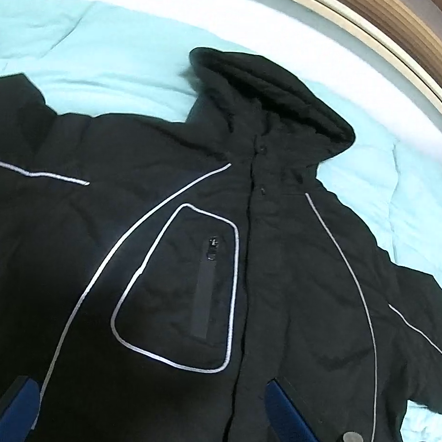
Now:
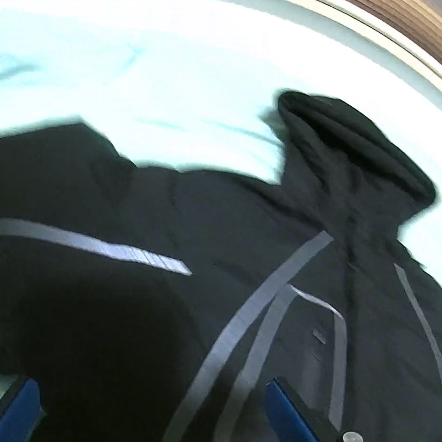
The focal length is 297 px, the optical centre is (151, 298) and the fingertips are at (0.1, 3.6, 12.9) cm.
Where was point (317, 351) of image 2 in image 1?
[215, 258]
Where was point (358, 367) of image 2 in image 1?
[259, 274]
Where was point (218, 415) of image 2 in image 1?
[115, 309]
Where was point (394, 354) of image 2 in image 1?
[302, 268]
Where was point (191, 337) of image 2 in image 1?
[92, 240]
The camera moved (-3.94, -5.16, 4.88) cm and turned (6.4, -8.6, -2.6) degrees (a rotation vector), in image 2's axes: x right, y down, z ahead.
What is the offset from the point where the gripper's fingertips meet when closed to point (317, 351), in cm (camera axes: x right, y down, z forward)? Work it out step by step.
In image 1: (215, 258)
Lens distortion: too large to triangulate
Estimated depth ≈ 22.2 cm
Right of the camera ≈ 14.1 cm
Down from the camera ≈ 4.5 cm
From the fingertips = (right, down, depth) - fingertips = (14.1, 4.5, 22.2) - (0.1, 3.6, 12.9) = (14.0, 0.9, 9.3) cm
Between the fingers? no
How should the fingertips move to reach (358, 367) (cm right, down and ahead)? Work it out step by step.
In image 1: (259, 274)
Lens distortion: too large to triangulate
Estimated depth ≈ 21.8 cm
Right of the camera ≈ 19.0 cm
Down from the camera ≈ 6.3 cm
From the fingertips = (right, down, depth) - fingertips = (19.0, 6.3, 21.8) - (0.1, 3.6, 12.9) = (18.9, 2.7, 8.9) cm
Between the fingers? no
